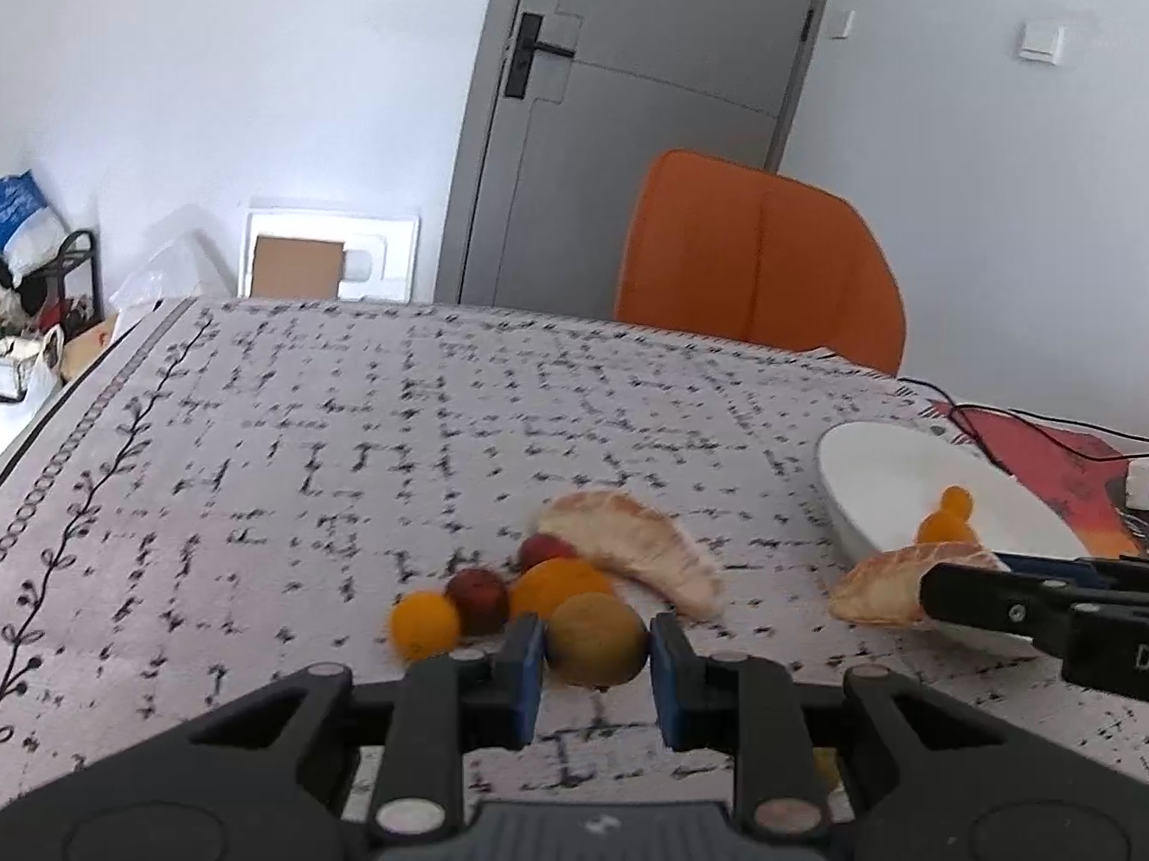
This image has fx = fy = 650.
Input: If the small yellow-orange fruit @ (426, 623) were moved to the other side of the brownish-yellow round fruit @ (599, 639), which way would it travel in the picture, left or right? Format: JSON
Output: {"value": "right"}
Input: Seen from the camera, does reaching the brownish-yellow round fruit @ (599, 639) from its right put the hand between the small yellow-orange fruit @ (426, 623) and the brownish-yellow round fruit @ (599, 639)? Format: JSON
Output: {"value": "no"}
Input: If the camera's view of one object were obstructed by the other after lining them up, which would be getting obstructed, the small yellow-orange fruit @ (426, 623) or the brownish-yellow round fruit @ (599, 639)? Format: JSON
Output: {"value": "the small yellow-orange fruit"}
